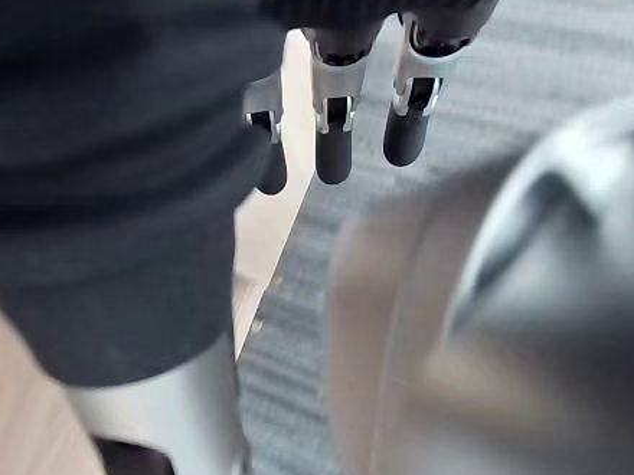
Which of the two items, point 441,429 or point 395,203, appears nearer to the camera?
point 441,429

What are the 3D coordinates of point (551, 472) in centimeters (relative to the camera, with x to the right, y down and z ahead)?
(3.9, 3.9, 7.4)

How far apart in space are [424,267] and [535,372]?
2.8 cm

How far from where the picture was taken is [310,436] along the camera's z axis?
52.2cm

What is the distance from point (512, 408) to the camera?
0.08m

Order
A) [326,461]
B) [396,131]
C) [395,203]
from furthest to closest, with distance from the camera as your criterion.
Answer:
[326,461] → [396,131] → [395,203]

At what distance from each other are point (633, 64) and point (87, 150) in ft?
2.39

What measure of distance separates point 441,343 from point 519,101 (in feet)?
2.00

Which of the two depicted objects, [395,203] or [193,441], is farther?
[395,203]

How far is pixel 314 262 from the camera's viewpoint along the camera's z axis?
59.0 centimetres

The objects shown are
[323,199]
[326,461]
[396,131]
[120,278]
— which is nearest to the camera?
[120,278]

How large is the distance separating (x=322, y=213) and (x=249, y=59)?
55.2cm

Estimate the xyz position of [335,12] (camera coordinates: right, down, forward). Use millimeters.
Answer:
(2, -35, 72)

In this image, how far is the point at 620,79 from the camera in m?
0.60

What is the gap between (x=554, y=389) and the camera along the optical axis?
0.08m

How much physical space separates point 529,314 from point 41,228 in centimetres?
8.5

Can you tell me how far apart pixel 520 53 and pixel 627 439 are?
64.1 centimetres

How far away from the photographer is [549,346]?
0.09 metres

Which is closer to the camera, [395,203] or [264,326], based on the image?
[395,203]

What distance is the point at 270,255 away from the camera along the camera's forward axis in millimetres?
582

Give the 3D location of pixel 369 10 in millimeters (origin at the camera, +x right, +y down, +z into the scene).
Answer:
(8, -36, 75)

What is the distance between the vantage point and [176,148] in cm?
5.1

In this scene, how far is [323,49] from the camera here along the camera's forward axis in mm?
145
